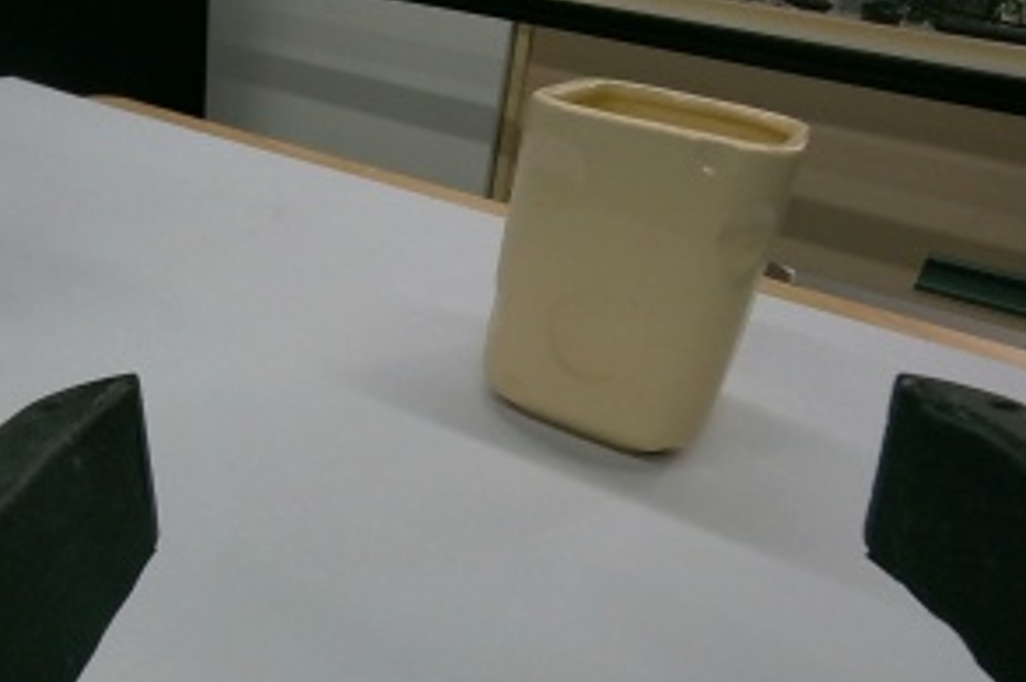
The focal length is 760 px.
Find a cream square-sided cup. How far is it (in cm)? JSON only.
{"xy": [642, 264], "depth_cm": 22.7}
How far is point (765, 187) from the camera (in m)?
0.21
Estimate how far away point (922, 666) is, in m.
0.19
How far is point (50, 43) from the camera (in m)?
1.32
